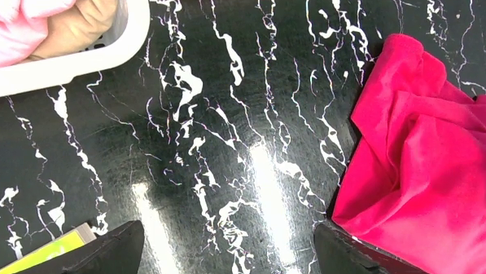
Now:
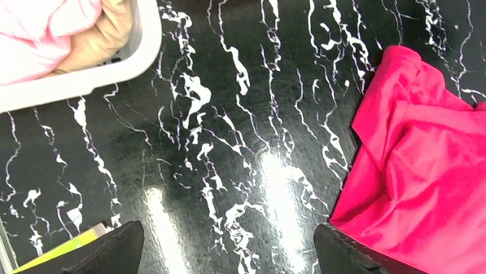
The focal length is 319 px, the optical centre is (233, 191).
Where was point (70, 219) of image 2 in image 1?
[52, 219]
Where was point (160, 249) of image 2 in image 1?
[150, 250]
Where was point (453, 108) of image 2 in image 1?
[454, 100]
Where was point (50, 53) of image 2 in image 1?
[24, 37]
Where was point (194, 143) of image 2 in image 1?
[186, 136]
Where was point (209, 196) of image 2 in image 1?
[201, 194]
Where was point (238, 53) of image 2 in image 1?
[232, 40]
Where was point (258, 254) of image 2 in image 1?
[253, 254]
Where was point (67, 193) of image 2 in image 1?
[47, 191]
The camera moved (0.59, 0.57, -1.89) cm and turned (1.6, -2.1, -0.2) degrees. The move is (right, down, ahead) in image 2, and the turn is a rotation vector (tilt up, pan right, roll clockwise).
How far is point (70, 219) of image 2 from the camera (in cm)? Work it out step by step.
Match in image 1: (52, 219)
Lens distortion: small
Without the rotation = (52, 219) rotated by (-1.6, 2.1, 0.2) degrees = (67, 227)
Disparity in y = 227 - 219 = 8 px, too small to triangulate
Depth: about 34.0 cm
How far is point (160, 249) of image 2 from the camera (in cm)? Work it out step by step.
Match in image 1: (150, 250)
Lens distortion: small
Without the rotation = (150, 250) rotated by (-1.6, 2.1, 0.2) degrees = (162, 258)
Disparity in y = 258 - 249 = 9 px, too small to triangulate
Depth: about 35.5 cm
